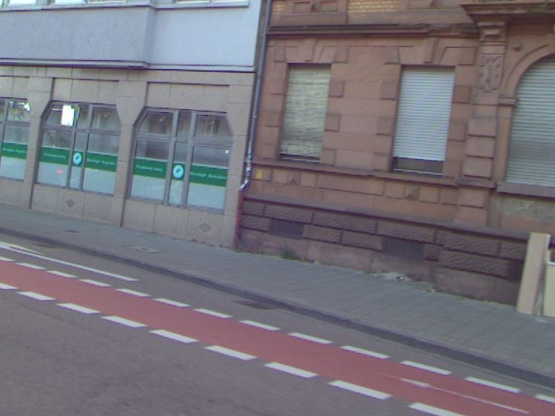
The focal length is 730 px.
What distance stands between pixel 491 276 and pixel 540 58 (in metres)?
3.67

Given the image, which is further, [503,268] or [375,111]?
[375,111]

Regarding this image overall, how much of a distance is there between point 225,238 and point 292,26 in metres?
4.85

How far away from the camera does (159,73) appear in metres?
18.0

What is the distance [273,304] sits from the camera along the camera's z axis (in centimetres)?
1128

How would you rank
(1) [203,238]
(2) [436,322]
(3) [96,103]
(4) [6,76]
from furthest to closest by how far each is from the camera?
(4) [6,76]
(3) [96,103]
(1) [203,238]
(2) [436,322]

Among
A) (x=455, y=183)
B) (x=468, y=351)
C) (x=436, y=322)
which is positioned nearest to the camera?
(x=468, y=351)

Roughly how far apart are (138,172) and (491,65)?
8938 millimetres

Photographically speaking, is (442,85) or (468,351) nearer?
(468,351)

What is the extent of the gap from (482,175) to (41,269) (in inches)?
302

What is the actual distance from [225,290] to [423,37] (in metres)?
6.62

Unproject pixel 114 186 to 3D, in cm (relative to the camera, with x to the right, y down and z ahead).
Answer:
(-427, -53, 1873)

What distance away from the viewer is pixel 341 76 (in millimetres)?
15828

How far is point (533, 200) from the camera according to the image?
42.5ft

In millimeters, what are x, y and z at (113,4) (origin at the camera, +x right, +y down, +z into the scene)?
(-4271, -5113, 18489)

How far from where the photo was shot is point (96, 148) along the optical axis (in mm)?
19810

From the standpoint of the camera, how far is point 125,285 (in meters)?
11.1

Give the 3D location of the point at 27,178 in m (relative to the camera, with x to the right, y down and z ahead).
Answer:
(-7.09, -0.78, 20.04)

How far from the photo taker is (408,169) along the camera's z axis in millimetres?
15903

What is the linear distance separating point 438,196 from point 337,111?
9.05ft

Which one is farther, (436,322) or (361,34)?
(361,34)

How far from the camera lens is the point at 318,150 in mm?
16246

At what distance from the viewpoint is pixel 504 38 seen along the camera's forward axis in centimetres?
1316
